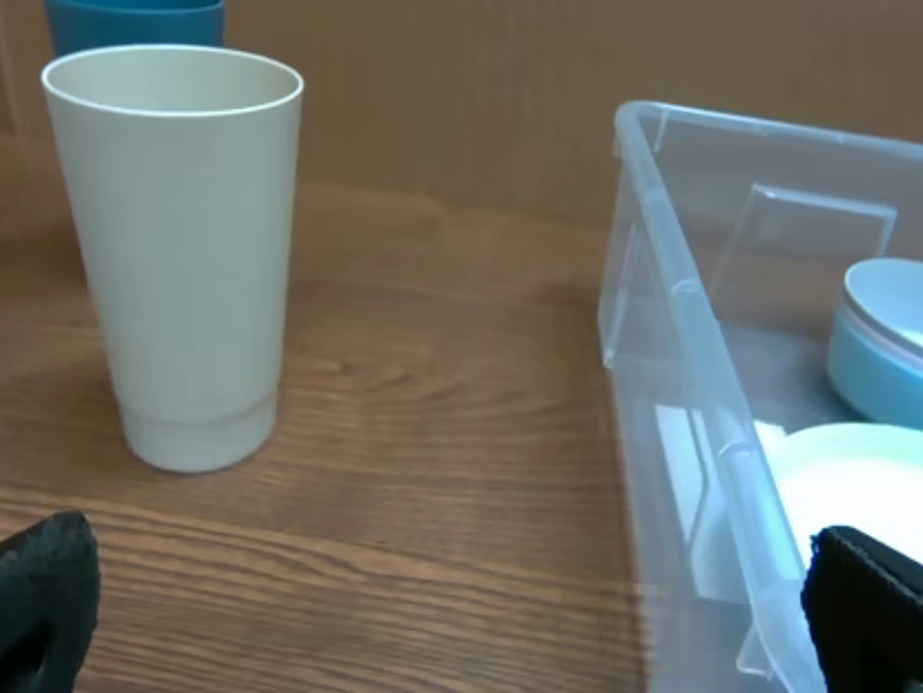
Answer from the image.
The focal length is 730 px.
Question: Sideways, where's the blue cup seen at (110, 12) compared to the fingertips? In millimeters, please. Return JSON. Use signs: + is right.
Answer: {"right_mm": -166}

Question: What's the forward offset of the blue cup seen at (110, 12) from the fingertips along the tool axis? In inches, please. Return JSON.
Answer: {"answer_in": 11.6}

